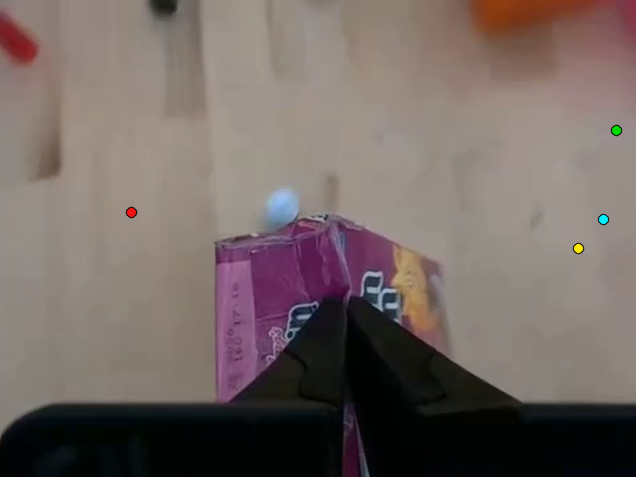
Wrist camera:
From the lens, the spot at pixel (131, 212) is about 25.7 cm away.
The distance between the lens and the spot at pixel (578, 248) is 28.1 cm.
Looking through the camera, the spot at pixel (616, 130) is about 29.8 cm away.
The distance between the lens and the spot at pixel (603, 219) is 28.6 cm.
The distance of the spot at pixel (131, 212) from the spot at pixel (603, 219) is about 30.2 cm.
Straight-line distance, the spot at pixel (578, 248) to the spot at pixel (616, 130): 8.9 cm.
